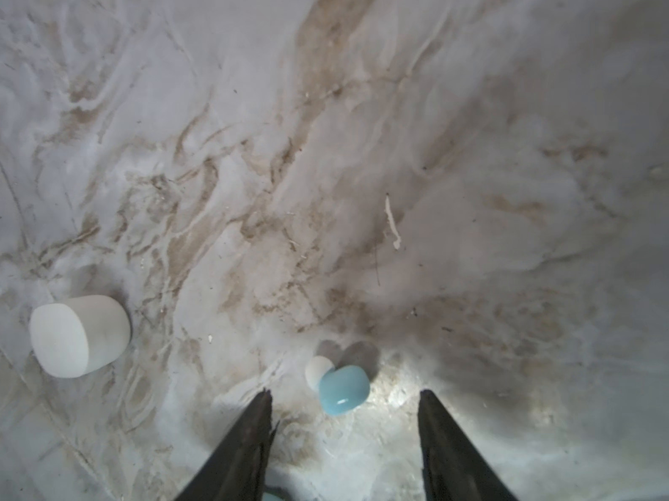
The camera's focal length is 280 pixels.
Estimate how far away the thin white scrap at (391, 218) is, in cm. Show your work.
Physical span ≈ 1.9 cm
Edge pixels: (386, 195), (398, 248)
Span in pixels = √((398 - 386)² + (248 - 195)²) = 54 px
Distance = focal length × physical span / span in pixels = 280 × 1.9 / 54 = 9.9 cm
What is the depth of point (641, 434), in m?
0.086
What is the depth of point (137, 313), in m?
0.168
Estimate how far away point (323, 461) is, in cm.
13.1
